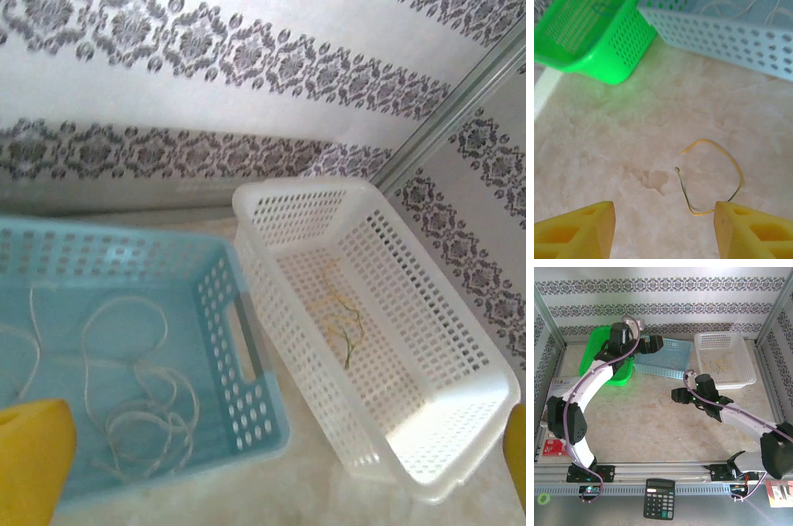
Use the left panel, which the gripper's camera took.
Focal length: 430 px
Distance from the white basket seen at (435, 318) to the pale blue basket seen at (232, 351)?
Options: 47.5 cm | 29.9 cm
29.9 cm
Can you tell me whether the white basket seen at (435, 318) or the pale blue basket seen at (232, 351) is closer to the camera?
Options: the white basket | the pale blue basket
the pale blue basket
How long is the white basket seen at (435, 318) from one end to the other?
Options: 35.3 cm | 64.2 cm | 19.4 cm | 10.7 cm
35.3 cm
